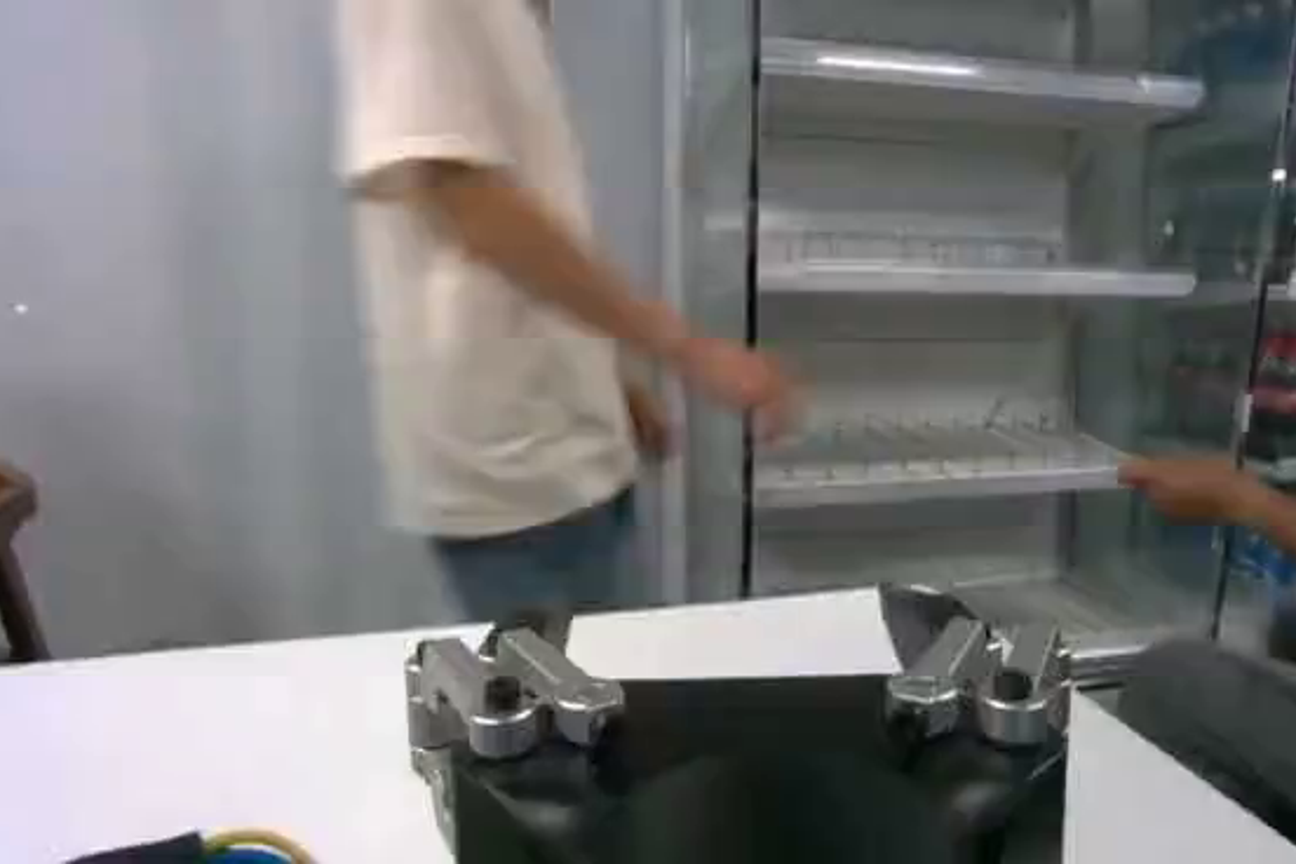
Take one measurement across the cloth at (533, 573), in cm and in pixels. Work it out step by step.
True span ≈ 22.4 cm
Endpoints: (449, 595), (635, 547)
Span in the image = sqrt((635 - 449)^2 + (595 - 547)^2) = 192 px
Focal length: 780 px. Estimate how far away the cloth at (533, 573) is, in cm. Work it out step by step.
Depth = focal length * true span / span in the image = 780 * 22.4 / 192 = 91.0 cm
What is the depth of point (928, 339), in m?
1.767
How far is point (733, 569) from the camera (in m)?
1.295
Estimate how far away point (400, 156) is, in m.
0.686
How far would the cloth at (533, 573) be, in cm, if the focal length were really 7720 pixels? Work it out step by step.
Depth = focal length * true span / span in the image = 7720 * 22.4 / 192 = 900.7 cm
